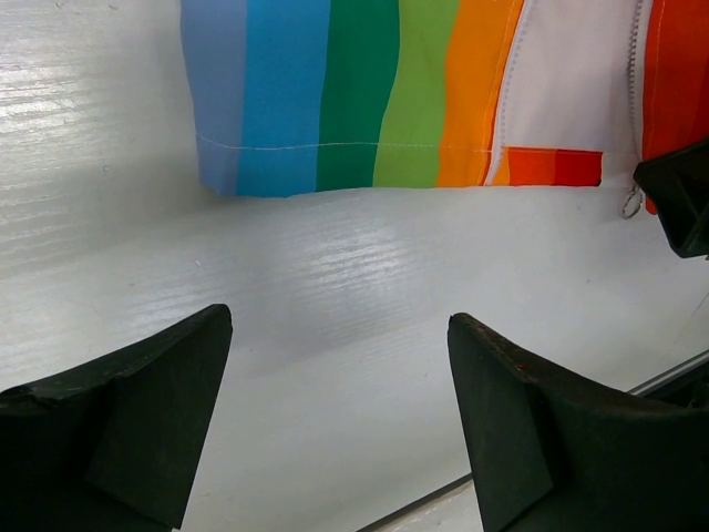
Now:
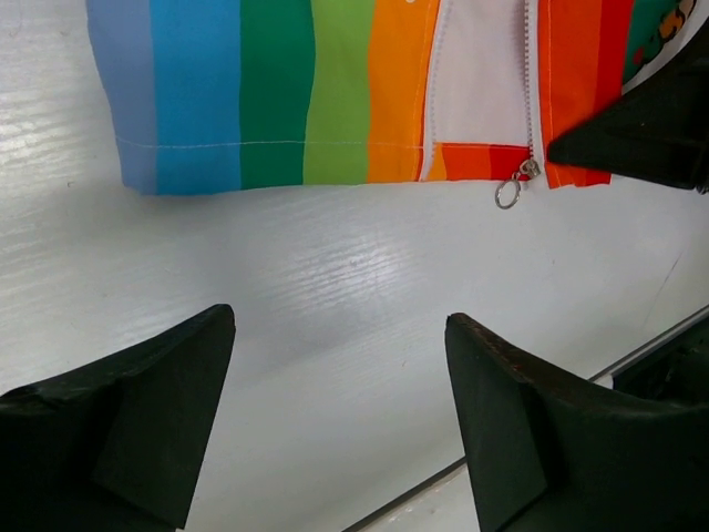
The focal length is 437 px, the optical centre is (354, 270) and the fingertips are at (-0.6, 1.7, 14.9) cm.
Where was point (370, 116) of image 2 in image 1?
[442, 116]
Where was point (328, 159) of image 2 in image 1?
[399, 161]
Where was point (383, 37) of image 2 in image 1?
[463, 33]
